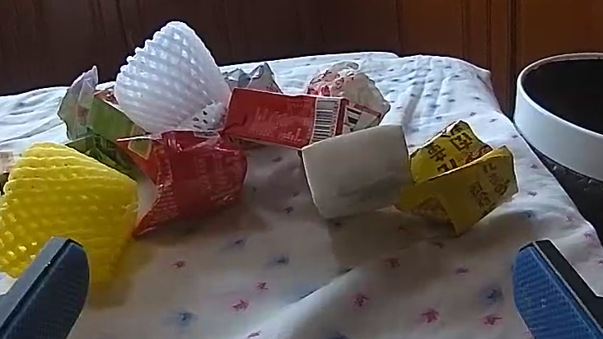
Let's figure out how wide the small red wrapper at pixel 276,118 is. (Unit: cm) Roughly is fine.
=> 3 centimetres
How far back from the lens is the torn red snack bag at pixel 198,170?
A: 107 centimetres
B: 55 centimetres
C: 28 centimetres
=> C
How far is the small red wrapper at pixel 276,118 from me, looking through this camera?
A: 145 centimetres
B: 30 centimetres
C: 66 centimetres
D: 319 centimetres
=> B
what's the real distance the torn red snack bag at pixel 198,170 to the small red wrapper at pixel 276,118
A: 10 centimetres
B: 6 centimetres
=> B
